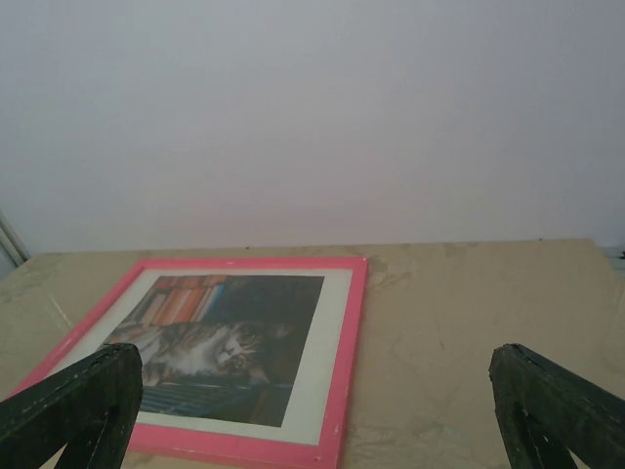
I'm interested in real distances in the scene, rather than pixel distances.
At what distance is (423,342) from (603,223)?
0.352 meters

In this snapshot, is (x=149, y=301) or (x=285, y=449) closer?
(x=285, y=449)

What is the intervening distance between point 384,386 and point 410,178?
31.4cm

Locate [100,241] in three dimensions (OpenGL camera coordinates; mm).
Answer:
(-450, -20, -803)

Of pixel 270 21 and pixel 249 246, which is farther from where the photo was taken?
pixel 249 246

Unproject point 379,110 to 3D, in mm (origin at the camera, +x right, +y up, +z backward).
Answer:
(95, 174, -547)

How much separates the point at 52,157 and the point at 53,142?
0.035 m

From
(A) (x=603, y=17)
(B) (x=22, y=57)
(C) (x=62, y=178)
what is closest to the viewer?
(A) (x=603, y=17)

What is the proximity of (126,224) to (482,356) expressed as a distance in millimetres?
673

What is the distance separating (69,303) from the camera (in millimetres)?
668

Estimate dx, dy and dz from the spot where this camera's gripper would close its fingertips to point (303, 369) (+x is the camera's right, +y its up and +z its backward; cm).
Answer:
(-1.2, -13.0, -36.0)

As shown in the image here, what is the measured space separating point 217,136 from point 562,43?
1.606ft

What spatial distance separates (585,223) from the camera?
1.894ft

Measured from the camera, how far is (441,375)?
428 mm

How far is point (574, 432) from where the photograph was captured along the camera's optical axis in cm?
6.5

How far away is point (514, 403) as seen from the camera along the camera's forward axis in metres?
0.083

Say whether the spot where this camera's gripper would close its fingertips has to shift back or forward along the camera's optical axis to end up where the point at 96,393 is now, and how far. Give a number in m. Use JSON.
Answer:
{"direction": "back", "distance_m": 0.019}

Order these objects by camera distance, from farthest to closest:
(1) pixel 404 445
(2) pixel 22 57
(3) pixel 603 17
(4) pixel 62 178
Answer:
(4) pixel 62 178 → (2) pixel 22 57 → (3) pixel 603 17 → (1) pixel 404 445

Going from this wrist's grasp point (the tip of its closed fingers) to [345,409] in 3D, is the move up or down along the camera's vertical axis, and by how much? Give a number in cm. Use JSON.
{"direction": "down", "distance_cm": 15.2}

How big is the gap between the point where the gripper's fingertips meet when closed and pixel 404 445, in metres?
0.337

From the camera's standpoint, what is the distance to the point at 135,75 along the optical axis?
0.586m

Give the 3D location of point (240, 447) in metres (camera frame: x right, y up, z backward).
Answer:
(-0.073, -0.218, -0.385)

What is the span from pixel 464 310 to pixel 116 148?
2.039 feet

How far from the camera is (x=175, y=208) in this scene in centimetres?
71.5

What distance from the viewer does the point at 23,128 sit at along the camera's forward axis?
2.234 ft

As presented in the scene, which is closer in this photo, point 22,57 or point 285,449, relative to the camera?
point 285,449

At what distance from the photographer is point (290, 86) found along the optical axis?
0.551m
